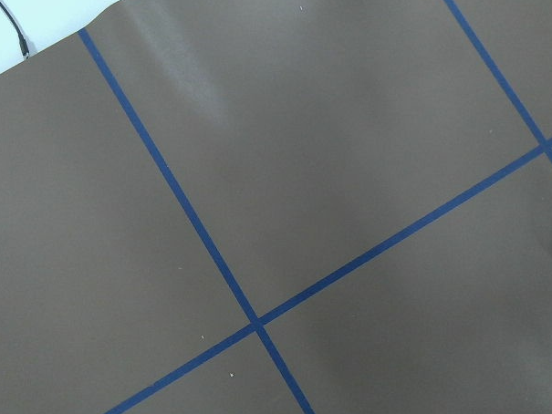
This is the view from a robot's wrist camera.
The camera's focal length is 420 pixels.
Relative to the camera, the spot at pixel [314, 145] sits at a depth of 0.50 metres.
The spot at pixel [418, 410] is at a depth of 0.48 metres.
As far as I can tell, the spot at pixel [398, 145] is 0.50 metres from the camera.
In this image, the depth of the spot at pixel [359, 360] is roughly 0.48 metres.
